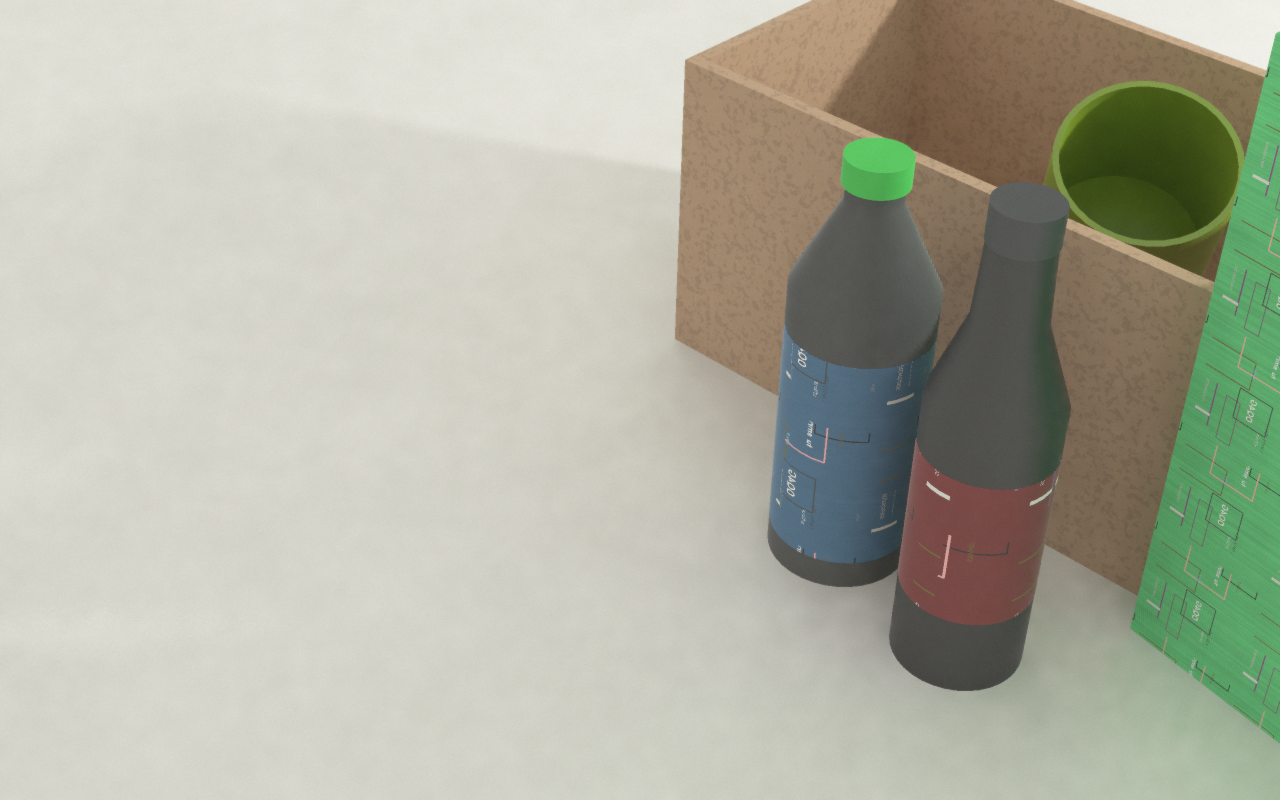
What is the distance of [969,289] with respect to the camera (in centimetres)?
85.5

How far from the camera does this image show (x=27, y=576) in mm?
861

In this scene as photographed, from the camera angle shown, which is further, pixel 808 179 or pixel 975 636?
pixel 808 179

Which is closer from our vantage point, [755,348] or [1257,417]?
[1257,417]

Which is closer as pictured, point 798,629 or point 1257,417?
point 1257,417

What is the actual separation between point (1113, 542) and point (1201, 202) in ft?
0.593

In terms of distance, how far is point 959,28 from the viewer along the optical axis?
1.038m

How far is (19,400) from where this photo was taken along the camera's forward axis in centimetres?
96.9

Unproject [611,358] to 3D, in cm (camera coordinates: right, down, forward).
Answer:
(-1.6, -2.3, 100.9)

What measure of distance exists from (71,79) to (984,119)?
2.032 feet

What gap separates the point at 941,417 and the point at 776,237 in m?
0.217

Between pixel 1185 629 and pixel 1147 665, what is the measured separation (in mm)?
26

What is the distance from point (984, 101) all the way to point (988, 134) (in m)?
0.020

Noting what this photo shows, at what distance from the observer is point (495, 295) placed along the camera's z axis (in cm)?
105.6

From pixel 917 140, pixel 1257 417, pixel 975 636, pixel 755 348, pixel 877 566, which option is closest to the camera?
pixel 1257 417

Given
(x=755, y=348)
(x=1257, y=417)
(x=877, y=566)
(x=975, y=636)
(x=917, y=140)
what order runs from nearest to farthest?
(x=1257, y=417) < (x=975, y=636) < (x=877, y=566) < (x=755, y=348) < (x=917, y=140)

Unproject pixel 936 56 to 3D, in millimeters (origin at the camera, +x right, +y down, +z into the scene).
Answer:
(170, -196, 1058)

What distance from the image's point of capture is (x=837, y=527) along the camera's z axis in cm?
84.4

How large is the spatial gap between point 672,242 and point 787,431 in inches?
11.64

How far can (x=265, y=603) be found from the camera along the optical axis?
2.787 ft

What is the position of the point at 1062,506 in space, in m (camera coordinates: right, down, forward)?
(0.199, 0.050, 0.873)

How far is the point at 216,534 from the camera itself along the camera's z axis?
2.910 ft

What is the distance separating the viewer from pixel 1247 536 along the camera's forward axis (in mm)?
765
